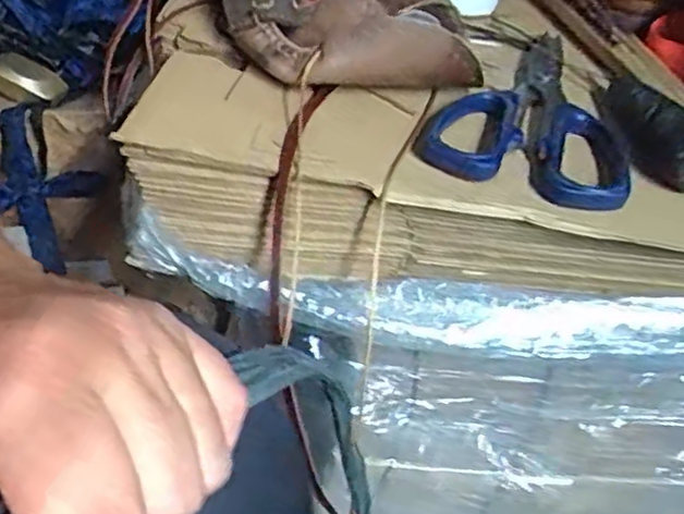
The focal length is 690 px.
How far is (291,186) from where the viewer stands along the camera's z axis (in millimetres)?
302

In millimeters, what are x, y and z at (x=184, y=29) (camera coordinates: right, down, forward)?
(-87, -125, 384)

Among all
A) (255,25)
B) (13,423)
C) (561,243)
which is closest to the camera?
(13,423)

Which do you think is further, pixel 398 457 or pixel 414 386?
pixel 398 457

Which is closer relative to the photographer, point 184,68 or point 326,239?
point 326,239

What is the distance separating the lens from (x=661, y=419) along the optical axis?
0.310m

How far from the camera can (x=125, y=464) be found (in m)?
0.148

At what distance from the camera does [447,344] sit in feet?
0.961

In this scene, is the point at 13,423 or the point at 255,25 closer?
the point at 13,423

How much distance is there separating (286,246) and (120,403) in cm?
15.8

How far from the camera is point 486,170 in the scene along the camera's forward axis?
0.977ft

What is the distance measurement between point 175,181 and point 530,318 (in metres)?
0.165

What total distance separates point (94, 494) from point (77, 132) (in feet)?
1.280

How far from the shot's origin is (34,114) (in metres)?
0.486

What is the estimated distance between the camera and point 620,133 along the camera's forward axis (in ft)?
1.064

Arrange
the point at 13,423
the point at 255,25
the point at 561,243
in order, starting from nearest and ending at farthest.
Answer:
the point at 13,423, the point at 561,243, the point at 255,25

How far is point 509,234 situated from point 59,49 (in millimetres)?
390

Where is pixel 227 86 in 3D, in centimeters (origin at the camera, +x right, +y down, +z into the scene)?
(-5.9, -8.8, 35.8)

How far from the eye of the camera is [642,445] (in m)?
0.320

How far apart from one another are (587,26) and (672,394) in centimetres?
23.1

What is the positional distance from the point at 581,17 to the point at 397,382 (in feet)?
0.853

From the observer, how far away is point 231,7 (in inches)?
13.99

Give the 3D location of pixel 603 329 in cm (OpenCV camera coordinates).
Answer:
(11.1, 3.1, 29.4)
